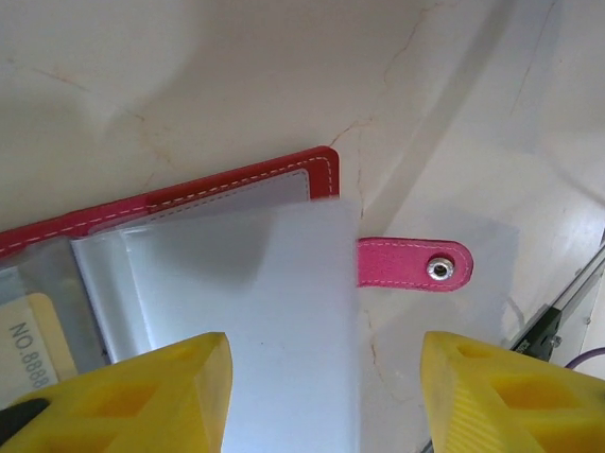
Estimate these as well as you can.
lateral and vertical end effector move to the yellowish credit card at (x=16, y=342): Left 0.057 m, up 0.015 m.
